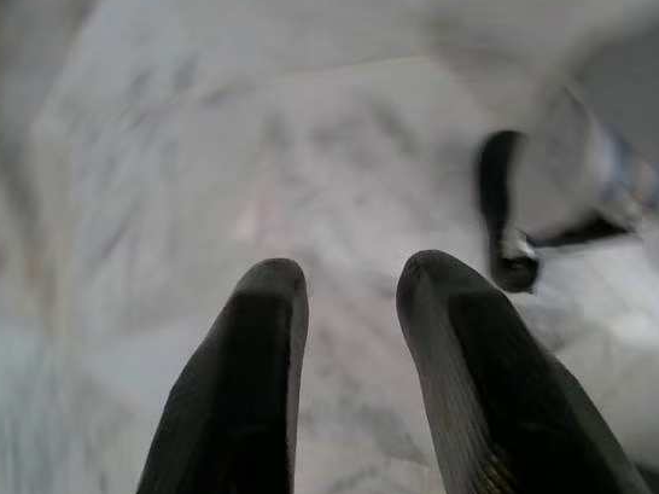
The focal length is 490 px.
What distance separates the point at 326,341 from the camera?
28.47 inches

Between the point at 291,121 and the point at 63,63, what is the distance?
1.390 feet

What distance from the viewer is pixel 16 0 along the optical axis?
0.803 metres

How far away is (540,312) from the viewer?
642 millimetres

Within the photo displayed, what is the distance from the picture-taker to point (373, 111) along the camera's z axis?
658 mm

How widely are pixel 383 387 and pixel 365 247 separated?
8.02 inches

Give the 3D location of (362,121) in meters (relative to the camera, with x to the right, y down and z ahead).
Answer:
(0.045, -0.170, 0.663)

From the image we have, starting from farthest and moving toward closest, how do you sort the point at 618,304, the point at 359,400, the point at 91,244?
the point at 91,244
the point at 359,400
the point at 618,304

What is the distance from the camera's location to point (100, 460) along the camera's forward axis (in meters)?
0.879

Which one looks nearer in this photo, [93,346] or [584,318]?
[584,318]

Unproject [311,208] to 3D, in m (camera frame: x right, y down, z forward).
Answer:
(-0.025, -0.055, 0.700)

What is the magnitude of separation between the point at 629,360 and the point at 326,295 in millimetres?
400

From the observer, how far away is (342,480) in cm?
75.2

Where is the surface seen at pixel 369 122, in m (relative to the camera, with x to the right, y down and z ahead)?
(0.054, -0.168, 0.660)

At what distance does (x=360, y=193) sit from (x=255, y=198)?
159mm

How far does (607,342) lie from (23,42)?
1004 millimetres

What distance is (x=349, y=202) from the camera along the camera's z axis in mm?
684

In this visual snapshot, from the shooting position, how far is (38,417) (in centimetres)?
89.5

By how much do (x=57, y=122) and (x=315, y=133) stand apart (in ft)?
1.502

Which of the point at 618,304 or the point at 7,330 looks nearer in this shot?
the point at 618,304

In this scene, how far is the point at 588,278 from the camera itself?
621mm

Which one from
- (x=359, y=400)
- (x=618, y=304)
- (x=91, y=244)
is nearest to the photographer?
(x=618, y=304)
